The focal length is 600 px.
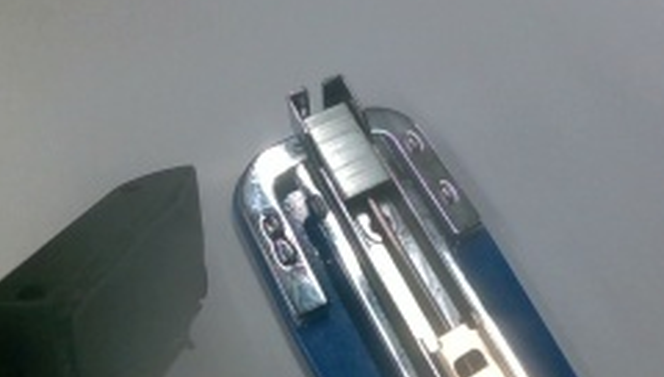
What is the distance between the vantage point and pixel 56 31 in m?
0.21

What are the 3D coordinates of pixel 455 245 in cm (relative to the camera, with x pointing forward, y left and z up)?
(15.0, -3.1, -1.4)

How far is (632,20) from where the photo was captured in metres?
0.20

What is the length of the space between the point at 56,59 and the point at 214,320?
0.346ft

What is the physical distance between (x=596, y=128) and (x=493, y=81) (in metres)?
0.04

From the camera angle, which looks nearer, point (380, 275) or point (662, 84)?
point (380, 275)

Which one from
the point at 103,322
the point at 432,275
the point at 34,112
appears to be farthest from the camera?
the point at 34,112

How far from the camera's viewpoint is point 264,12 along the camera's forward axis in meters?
0.21

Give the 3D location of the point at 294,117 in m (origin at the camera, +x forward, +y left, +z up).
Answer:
(0.146, 0.008, 0.017)

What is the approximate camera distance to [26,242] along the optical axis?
0.571ft

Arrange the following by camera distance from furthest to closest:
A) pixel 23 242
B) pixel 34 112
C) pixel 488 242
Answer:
pixel 34 112 > pixel 23 242 > pixel 488 242

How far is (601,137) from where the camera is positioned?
17.9 centimetres

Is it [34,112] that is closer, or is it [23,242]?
[23,242]

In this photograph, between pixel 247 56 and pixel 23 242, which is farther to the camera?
pixel 247 56

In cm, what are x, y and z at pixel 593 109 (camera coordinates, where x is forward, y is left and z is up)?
(18.4, -8.4, 2.5)

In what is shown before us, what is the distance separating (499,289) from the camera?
14.5cm

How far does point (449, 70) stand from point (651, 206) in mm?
75

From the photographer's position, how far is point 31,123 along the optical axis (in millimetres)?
193

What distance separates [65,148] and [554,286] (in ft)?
0.48

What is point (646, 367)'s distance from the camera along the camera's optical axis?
0.482 ft

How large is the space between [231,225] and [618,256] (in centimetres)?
10.8

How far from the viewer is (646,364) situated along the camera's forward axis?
0.483 feet

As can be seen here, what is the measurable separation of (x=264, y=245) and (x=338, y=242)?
21mm
